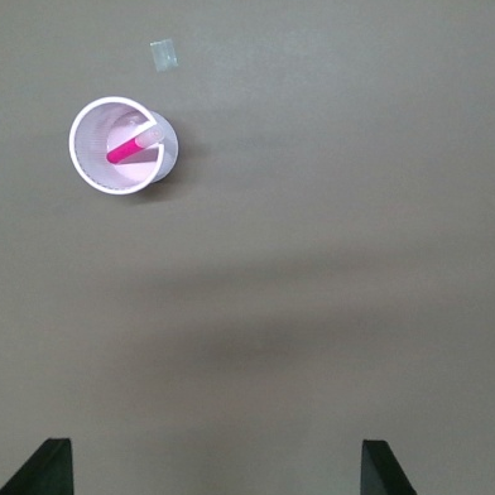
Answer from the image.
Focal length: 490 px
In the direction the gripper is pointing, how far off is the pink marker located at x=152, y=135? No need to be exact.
Approximately 12 in
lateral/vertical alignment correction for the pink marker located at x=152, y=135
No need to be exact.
3 in to the left and 6 in up
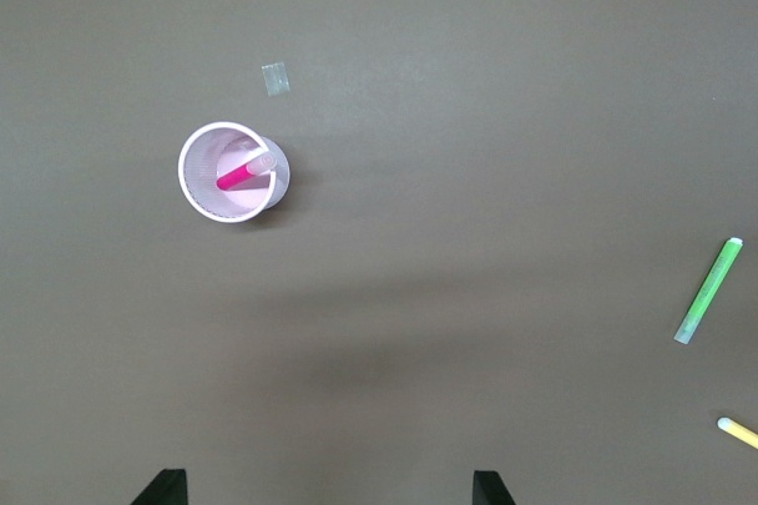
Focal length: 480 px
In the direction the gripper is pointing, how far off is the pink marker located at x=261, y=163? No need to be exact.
Approximately 11 in
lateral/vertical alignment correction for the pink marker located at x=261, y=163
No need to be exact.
3 in to the left and 6 in up
